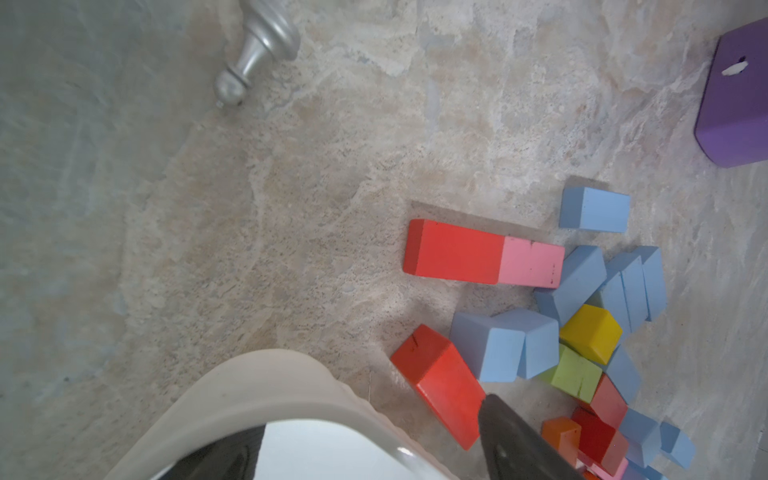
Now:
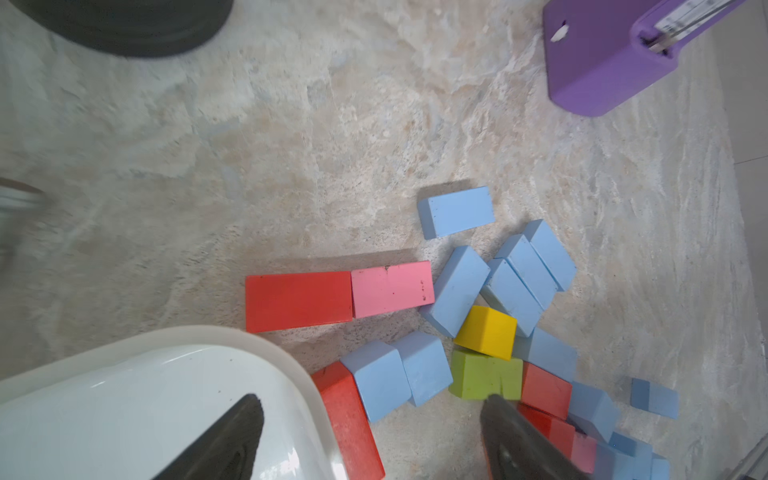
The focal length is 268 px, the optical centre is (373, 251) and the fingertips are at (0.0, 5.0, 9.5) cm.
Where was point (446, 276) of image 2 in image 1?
[570, 268]
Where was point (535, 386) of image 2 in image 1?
[603, 396]
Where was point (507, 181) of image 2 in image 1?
[635, 199]
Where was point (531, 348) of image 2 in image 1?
[611, 362]
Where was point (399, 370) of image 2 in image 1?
[521, 340]
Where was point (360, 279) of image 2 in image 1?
[510, 246]
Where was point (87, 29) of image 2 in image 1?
out of view
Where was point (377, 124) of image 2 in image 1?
[558, 95]
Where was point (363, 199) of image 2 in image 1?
[525, 165]
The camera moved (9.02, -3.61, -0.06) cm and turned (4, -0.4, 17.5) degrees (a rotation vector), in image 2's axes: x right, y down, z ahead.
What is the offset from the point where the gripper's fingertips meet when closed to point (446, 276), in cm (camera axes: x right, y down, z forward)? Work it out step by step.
Match in image 1: (570, 268)
Lens distortion: small
Corrected for the turn = (570, 268) rotated by (-4, 0.4, -17.5) degrees = (571, 226)
Shift in x = 571 - 446 = 125 px
Pixels from centre = 571 - 373 = 198 px
Depth = (focal length · move right - pixels from centre · move ahead) / shift = (268 · 9.02 - 198 · (-0.06)) / 125 = (2417.36 - (-11.88)) / 125 = 2429.24 / 125 = 19.4 cm
Right of the camera = (x - centre x) · depth / focal length = (446 - 373) · 19.4 / 268 = 5.3 cm
Down from the camera = (y - centre y) · depth / focal length = (276 - 251) · 19.4 / 268 = 1.8 cm
From the fingertips = (right, down, depth) - fingertips = (5.3, 1.8, 19.4) - (0.0, 5.0, 9.5) = (5.3, -3.2, 9.9) cm
Would the fingertips close on that exact spot? no
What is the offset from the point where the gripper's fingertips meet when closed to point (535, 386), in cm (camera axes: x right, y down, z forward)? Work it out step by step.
Match in image 1: (603, 396)
Lens distortion: small
Corrected for the turn = (603, 396) rotated by (-4, 0.4, -17.5) degrees = (651, 341)
Shift in x = 651 - 535 = 116 px
Pixels from centre = 651 - 373 = 278 px
Depth = (focal length · move right - pixels from centre · move ahead) / shift = (268 · 9.02 - 278 · (-0.06)) / 116 = (2417.36 - (-16.68)) / 116 = 2434.04 / 116 = 21.0 cm
Right of the camera ≈ 12.8 cm
Down from the camera ≈ 9.8 cm
From the fingertips = (right, down, depth) - fingertips = (12.8, 9.8, 21.0) - (0.0, 5.0, 9.5) = (12.8, 4.8, 11.5) cm
Would the fingertips close on that exact spot? no
